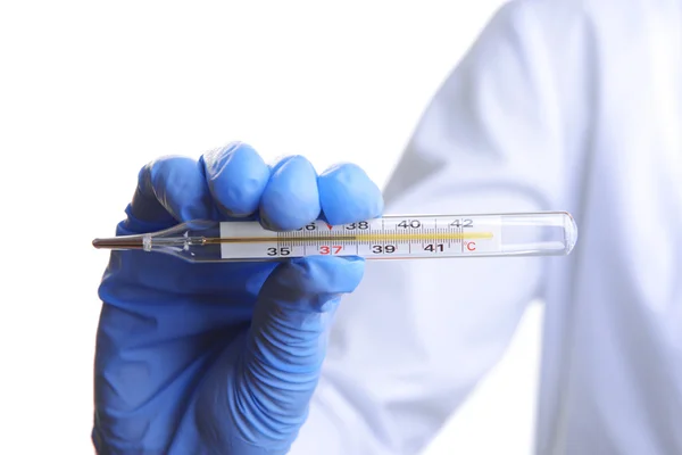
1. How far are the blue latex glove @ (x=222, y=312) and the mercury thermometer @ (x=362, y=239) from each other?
5.3 cm
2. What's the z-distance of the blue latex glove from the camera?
36.0 cm
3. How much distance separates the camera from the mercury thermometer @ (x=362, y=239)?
32.9 cm
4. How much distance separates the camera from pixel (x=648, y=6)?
40.4 cm
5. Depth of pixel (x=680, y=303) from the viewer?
38.2 cm
